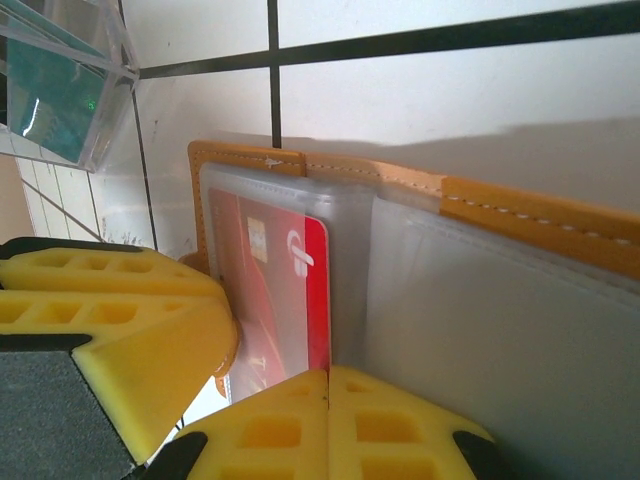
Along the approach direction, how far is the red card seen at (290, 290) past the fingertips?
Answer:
~0.4 inches
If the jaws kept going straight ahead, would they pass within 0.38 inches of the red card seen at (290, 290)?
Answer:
no
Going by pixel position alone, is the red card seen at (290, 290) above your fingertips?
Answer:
yes
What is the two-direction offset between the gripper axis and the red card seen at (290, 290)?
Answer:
0.4 inches to the left, 0.9 inches up
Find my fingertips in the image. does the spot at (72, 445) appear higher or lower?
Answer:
lower
